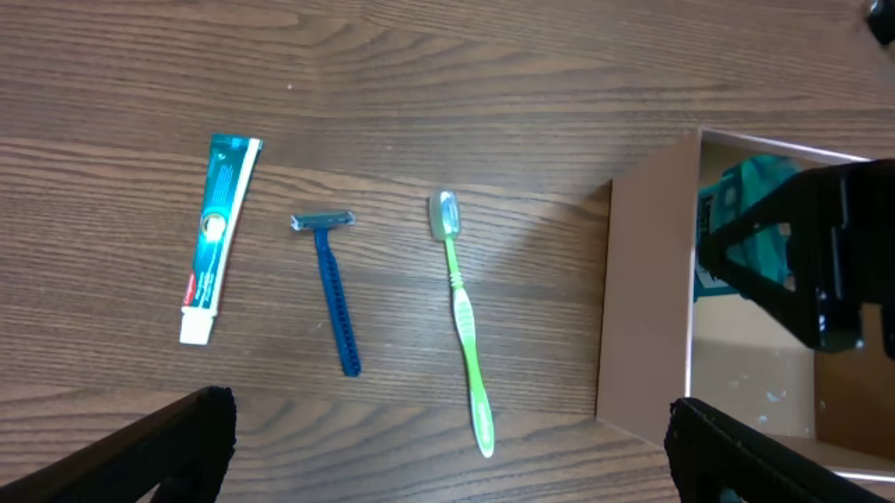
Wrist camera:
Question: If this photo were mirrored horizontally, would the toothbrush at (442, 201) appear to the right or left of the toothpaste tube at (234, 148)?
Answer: left

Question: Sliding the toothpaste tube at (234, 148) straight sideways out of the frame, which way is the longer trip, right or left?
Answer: right

